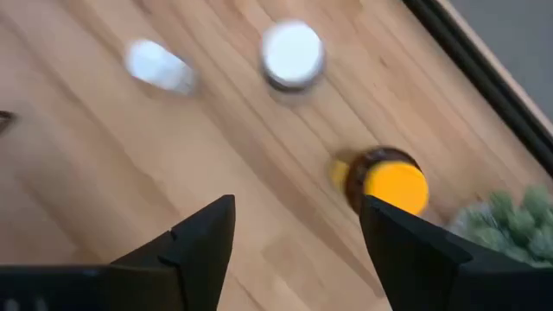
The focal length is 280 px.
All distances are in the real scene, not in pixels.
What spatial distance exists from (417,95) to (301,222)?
217mm

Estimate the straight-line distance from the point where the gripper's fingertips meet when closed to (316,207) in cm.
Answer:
26.1

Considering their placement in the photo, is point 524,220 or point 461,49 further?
point 461,49

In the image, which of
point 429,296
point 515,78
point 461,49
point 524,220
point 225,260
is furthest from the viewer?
point 515,78

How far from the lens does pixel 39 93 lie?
36.9cm

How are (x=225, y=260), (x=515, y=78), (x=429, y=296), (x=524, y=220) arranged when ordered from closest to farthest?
(x=429, y=296) < (x=225, y=260) < (x=524, y=220) < (x=515, y=78)

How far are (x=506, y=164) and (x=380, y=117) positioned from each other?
0.169 m

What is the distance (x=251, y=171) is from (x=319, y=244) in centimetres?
12.9

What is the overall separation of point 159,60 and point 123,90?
4.79 inches

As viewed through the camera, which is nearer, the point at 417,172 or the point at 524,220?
the point at 417,172

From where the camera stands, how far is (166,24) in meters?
0.357

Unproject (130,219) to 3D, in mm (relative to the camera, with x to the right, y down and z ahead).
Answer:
(-192, 84, 373)

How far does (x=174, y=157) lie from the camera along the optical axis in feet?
1.201

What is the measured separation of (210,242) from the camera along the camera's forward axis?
0.075 m

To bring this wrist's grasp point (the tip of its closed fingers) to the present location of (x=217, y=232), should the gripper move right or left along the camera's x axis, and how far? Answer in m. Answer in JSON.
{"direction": "left", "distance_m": 0.027}

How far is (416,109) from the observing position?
35.0 cm

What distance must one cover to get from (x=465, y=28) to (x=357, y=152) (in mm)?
193

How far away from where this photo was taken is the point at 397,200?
22.3 cm

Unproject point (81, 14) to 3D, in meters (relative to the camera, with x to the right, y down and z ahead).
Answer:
(-0.251, -0.186, 0.361)

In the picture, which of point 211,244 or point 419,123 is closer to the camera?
point 211,244

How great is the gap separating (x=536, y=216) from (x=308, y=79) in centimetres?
23.9

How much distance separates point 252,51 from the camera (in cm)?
35.4

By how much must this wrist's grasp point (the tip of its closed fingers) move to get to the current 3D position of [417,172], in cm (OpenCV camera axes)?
(10.3, -0.6, 11.2)

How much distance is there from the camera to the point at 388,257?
8.6cm

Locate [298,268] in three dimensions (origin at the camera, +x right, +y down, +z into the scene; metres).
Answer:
(0.031, 0.146, 0.367)

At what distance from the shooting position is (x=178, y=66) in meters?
0.296

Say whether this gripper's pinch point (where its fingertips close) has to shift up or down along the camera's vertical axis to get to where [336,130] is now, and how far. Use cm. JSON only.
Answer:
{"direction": "up", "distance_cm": 5.3}
